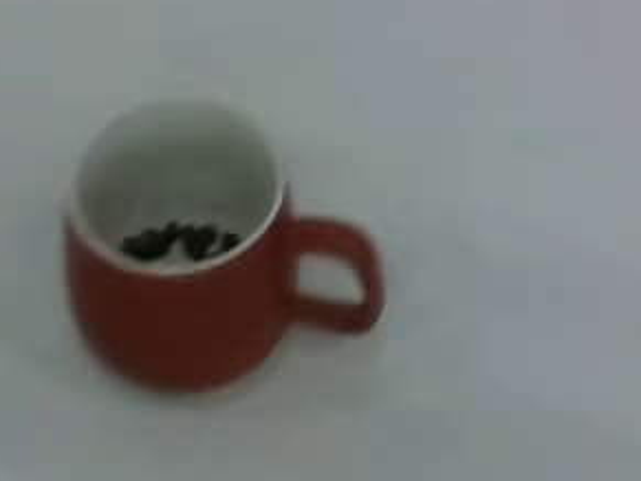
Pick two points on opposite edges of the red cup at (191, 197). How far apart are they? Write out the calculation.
True size ≈ 10.8 cm
Opposite edges: (155, 104), (256, 365)
Size in the image = √((256 - 155)² + (365 - 104)²) = 280 px
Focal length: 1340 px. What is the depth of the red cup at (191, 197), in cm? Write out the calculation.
Depth = focal length × true size / size in the image = 1340 × 10.8 / 280 = 51.7 cm
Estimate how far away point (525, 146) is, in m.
0.587
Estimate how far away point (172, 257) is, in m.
0.542
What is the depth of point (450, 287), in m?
0.554
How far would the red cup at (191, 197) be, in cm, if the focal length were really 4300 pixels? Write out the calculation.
Depth = focal length × true size / size in the image = 4300 × 10.8 / 280 = 165.9 cm
